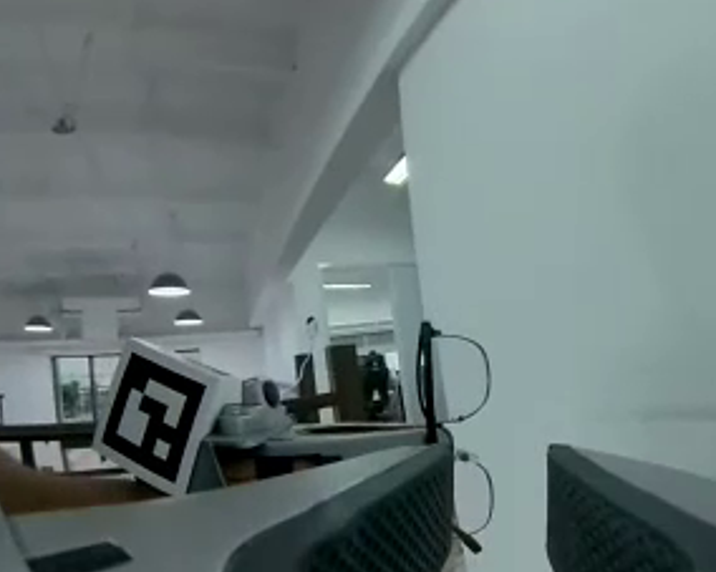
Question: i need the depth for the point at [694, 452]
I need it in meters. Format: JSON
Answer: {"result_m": 0.36}

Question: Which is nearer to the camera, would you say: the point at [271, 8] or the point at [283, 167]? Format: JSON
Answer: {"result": "point at [271, 8]"}

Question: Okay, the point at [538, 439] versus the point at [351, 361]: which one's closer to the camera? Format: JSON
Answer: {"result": "point at [538, 439]"}

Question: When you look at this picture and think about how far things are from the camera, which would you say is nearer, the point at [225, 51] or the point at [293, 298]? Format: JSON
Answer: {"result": "point at [225, 51]"}

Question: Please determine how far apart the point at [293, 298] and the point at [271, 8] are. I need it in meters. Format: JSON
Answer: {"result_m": 3.04}

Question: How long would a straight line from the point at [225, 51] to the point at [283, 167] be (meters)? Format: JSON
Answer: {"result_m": 1.08}

